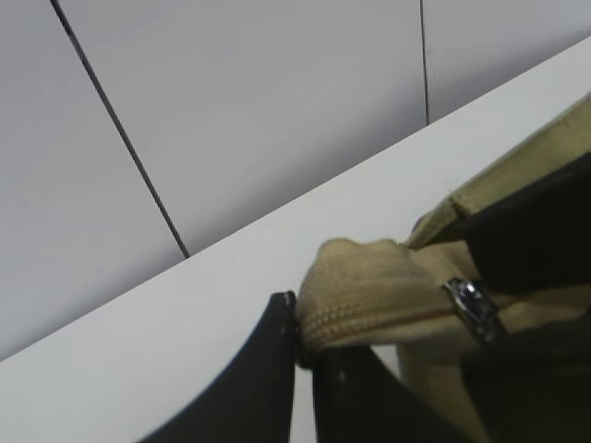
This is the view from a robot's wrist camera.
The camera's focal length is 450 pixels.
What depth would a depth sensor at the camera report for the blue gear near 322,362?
Not found
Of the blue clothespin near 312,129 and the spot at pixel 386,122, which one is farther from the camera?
Not in view
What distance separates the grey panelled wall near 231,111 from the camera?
47.5 cm
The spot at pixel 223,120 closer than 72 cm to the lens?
Yes
